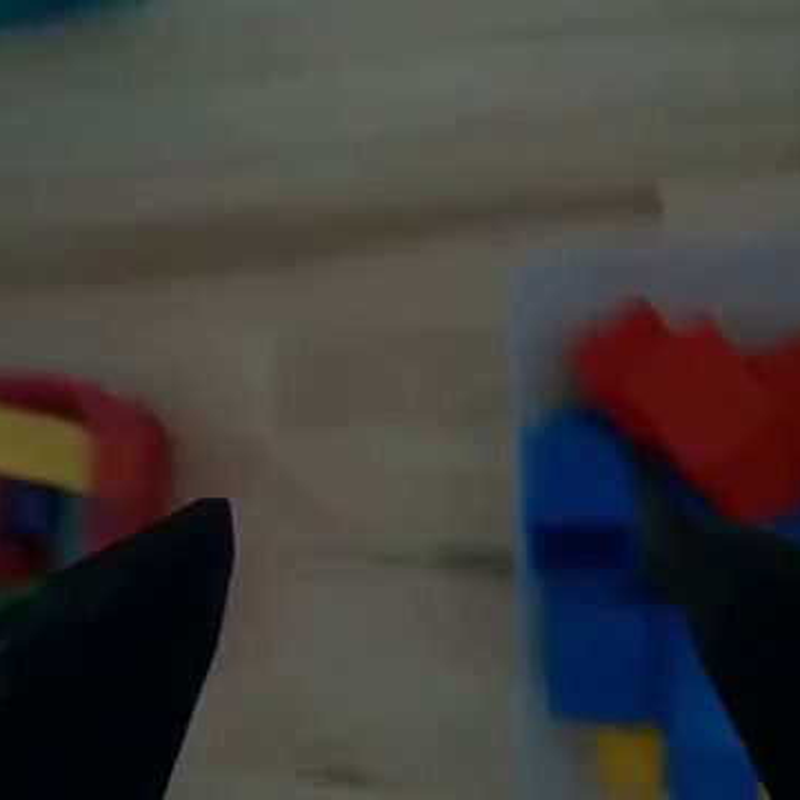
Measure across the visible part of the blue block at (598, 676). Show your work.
Actual size: about 3.8 cm
Endpoints: (598, 605), (598, 723)
Size in the image = 723 - 605 = 118 px
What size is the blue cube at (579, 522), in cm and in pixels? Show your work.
Actual size: about 6.2 cm
Endpoints: (568, 412), (588, 597)
Size in the image = sqrt((588 - 568)^2 + (597 - 412)^2) = 186 px
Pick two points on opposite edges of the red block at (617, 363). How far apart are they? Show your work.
Actual size: about 3.9 cm
Endpoints: (609, 417), (626, 308)
Size in the image = sqrt((626 - 609)^2 + (417 - 308)^2) = 110 px
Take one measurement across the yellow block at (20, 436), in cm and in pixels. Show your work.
Actual size: about 2.5 cm
Endpoints: (11, 475), (26, 413)
Size in the image = sqrt((26 - 11)^2 + (475 - 413)^2) = 64 px
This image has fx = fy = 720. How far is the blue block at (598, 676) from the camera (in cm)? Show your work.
Depth = focal length * actual size / size in the image = 720 * 3.8 / 118 = 23.2 cm
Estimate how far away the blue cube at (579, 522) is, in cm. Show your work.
Depth = focal length * actual size / size in the image = 720 * 6.2 / 186 = 24.0 cm
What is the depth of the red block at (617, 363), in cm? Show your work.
Depth = focal length * actual size / size in the image = 720 * 3.9 / 110 = 25.5 cm
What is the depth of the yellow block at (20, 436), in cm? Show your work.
Depth = focal length * actual size / size in the image = 720 * 2.5 / 64 = 28.1 cm
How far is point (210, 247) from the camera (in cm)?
30.8
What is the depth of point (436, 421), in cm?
28.4
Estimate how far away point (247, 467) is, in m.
0.30
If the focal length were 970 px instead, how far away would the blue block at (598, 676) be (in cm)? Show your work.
Depth = focal length * actual size / size in the image = 970 * 3.8 / 118 = 31.2 cm
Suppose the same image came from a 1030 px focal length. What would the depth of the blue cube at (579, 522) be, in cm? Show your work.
Depth = focal length * actual size / size in the image = 1030 * 6.2 / 186 = 34.3 cm
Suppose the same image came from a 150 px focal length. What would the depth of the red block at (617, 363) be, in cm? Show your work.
Depth = focal length * actual size / size in the image = 150 * 3.9 / 110 = 5.3 cm
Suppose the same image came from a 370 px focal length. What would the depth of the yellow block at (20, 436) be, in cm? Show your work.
Depth = focal length * actual size / size in the image = 370 * 2.5 / 64 = 14.5 cm
